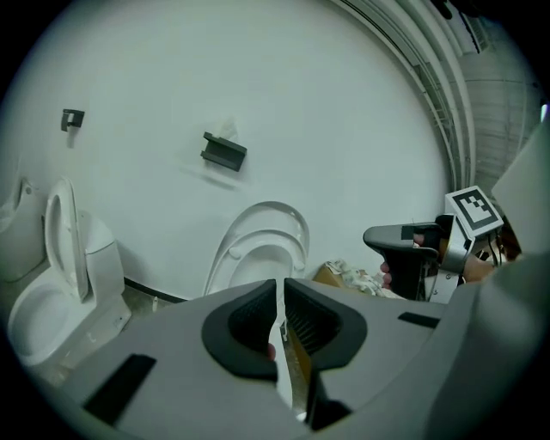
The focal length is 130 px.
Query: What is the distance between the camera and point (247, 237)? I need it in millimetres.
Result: Estimated at 459 millimetres.
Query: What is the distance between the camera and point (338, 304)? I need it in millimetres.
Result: Estimated at 64 millimetres.
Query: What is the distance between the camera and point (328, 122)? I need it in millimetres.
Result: Estimated at 520 millimetres.
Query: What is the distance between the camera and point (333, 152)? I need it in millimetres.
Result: Estimated at 580 millimetres.
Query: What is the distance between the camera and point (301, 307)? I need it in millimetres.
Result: Estimated at 82 millimetres.
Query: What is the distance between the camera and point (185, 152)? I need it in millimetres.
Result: Estimated at 442 millimetres.
